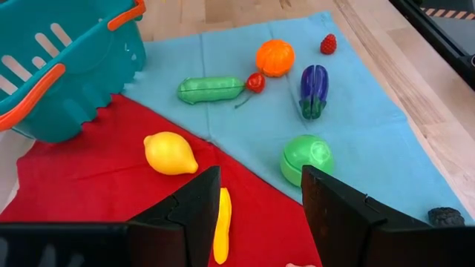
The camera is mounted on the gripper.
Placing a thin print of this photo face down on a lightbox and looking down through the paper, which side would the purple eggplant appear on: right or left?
left
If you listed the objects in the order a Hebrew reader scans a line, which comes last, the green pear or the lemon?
the lemon
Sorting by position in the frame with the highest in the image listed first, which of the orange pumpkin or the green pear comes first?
the orange pumpkin
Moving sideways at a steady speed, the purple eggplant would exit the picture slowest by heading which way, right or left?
left
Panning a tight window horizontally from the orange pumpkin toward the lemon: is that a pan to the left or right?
left
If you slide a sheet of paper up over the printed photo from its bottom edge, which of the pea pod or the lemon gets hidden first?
the lemon
